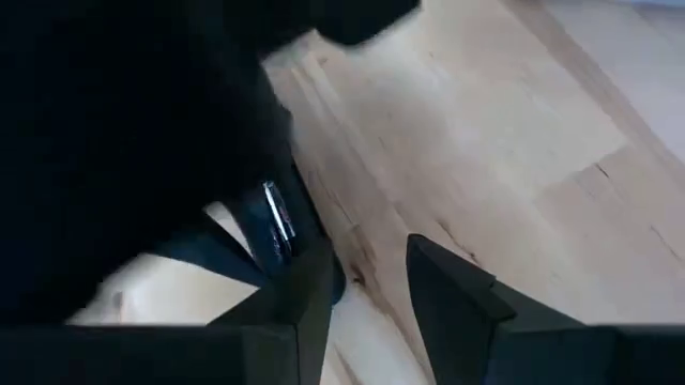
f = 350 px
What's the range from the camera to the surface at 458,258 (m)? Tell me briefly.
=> The estimated depth of the surface at 458,258 from the camera is 0.086 m.
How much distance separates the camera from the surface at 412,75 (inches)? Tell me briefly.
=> The surface at 412,75 sits 6.8 in from the camera.
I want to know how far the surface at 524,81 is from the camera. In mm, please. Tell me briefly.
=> The surface at 524,81 is at a depth of 154 mm.
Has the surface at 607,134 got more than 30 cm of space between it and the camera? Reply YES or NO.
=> NO.
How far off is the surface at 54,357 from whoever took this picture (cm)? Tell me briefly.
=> Along the camera's viewing axis, the surface at 54,357 is 3.4 cm out.
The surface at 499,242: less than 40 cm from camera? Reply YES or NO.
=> YES.
